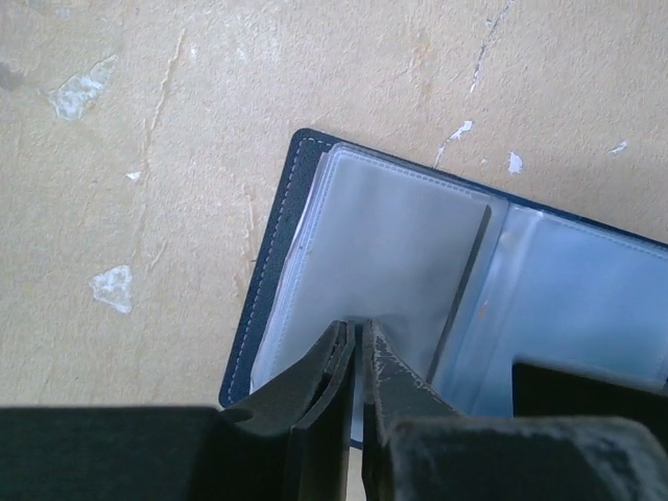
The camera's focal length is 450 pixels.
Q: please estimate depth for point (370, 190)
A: 152 mm
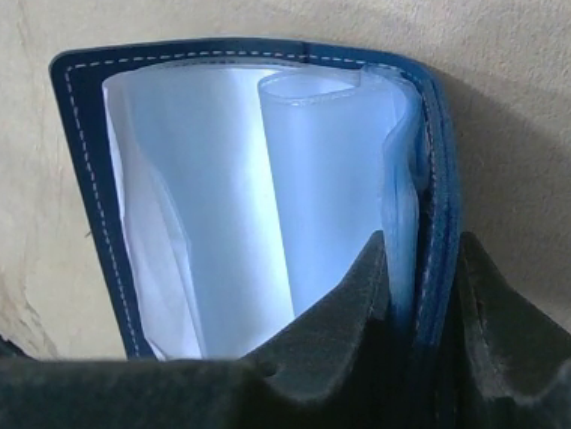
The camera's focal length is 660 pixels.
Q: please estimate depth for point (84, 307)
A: 311 mm
